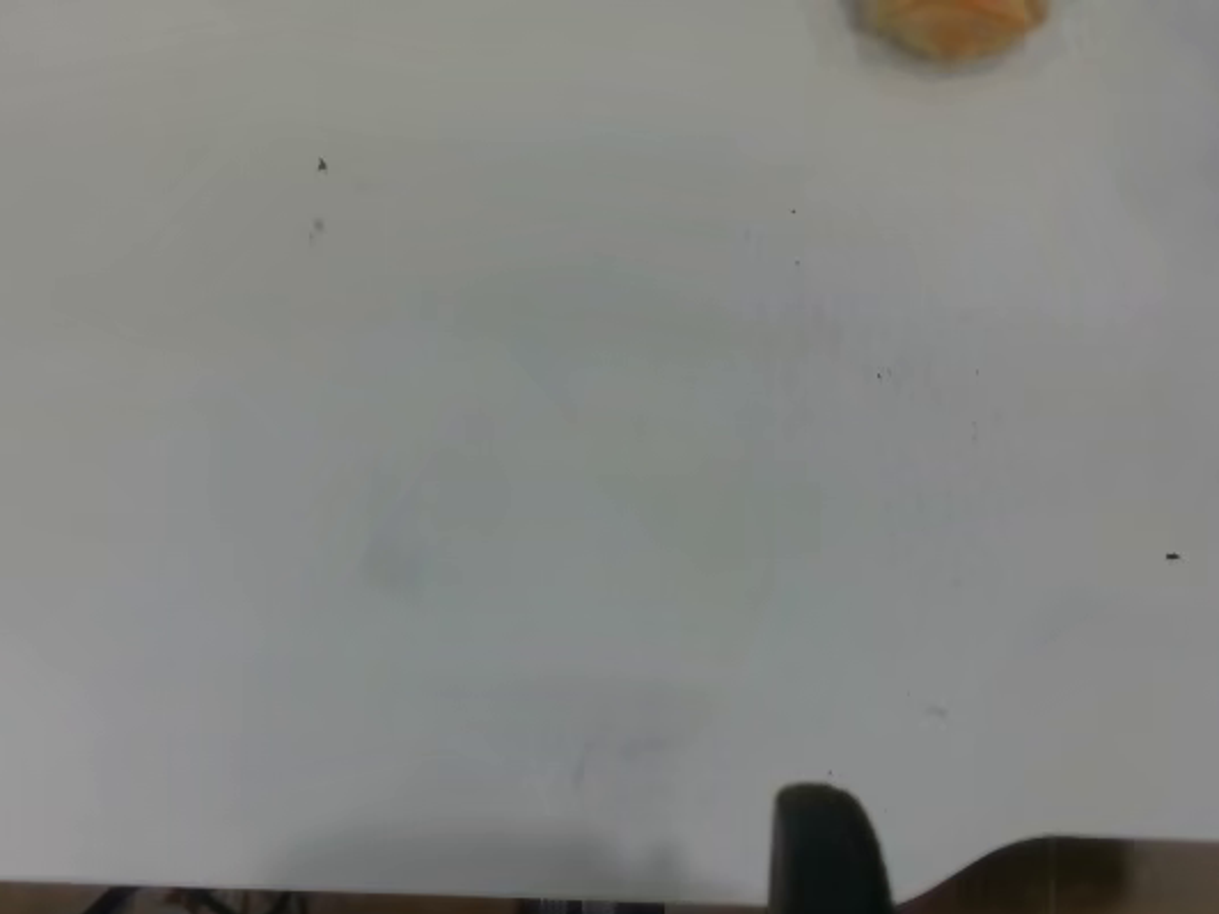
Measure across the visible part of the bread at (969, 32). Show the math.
True size ≈ 4.8 cm
Edges: (878, 32), (1027, 32)
Size in pixels = 1027 - 878 = 149 px
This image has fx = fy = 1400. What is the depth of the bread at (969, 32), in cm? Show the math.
Depth = focal length × true size / size in pixels = 1400 × 4.8 / 149 = 45.1 cm
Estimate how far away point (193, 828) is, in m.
0.421
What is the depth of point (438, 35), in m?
0.470
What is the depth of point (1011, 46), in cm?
47.6
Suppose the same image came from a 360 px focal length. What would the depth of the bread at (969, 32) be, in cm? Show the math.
Depth = focal length × true size / size in pixels = 360 × 4.8 / 149 = 11.6 cm
